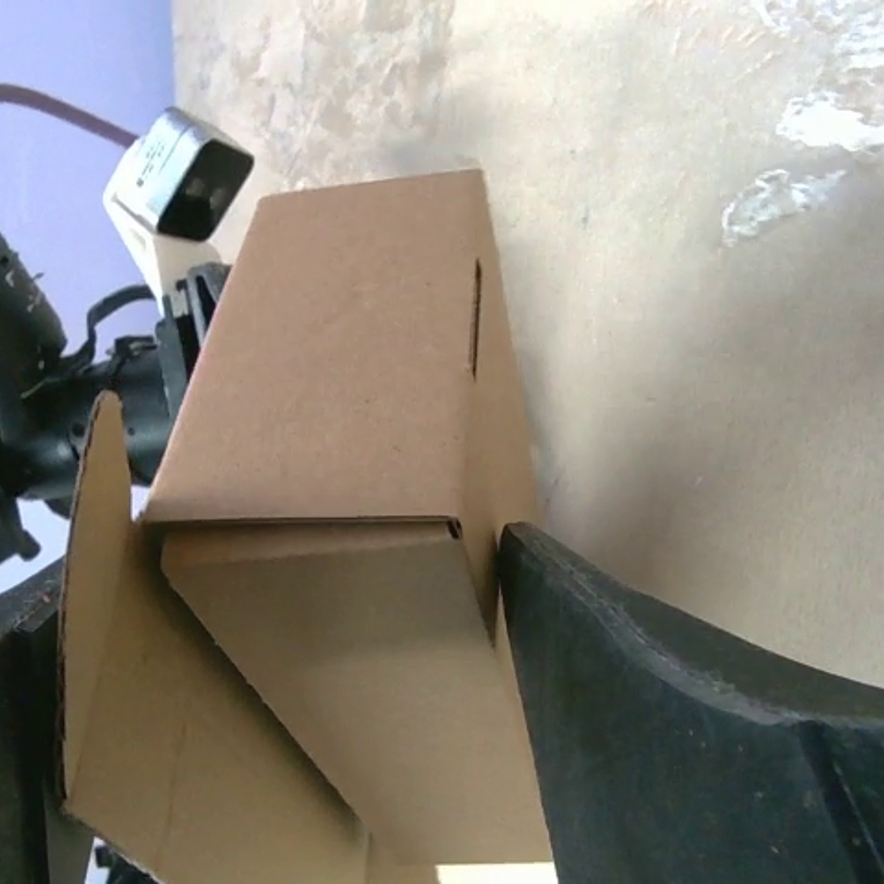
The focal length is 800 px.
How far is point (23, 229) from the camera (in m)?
0.665
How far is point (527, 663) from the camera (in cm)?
13.0
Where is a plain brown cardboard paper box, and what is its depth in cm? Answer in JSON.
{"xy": [343, 488], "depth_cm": 12.0}
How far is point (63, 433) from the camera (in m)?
0.330
